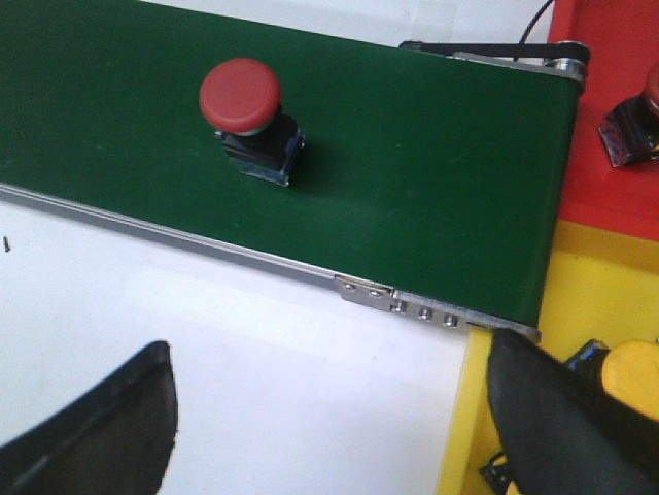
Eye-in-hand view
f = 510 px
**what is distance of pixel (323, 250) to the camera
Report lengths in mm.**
Approximately 285 millimetres.

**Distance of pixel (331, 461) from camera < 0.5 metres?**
yes

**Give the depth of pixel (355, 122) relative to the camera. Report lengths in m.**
Somewhere near 0.306 metres.

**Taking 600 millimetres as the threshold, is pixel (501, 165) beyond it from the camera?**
no

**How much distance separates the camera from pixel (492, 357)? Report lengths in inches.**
Around 4.4 inches.

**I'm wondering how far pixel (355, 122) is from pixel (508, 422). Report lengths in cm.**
I get 22.9 centimetres.

